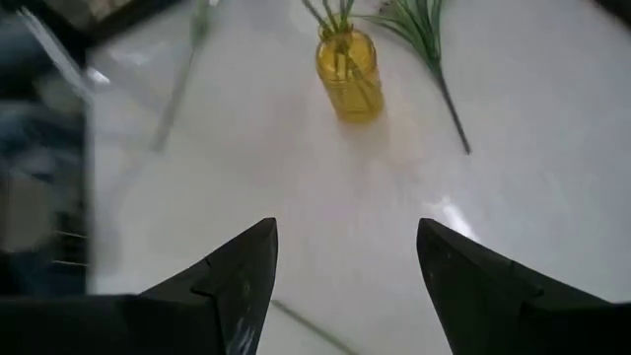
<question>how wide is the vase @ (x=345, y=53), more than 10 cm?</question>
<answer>No.</answer>
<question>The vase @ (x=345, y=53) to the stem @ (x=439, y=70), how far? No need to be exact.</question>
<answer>15 cm.</answer>
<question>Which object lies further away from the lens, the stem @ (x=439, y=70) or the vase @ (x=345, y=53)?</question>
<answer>The stem.</answer>
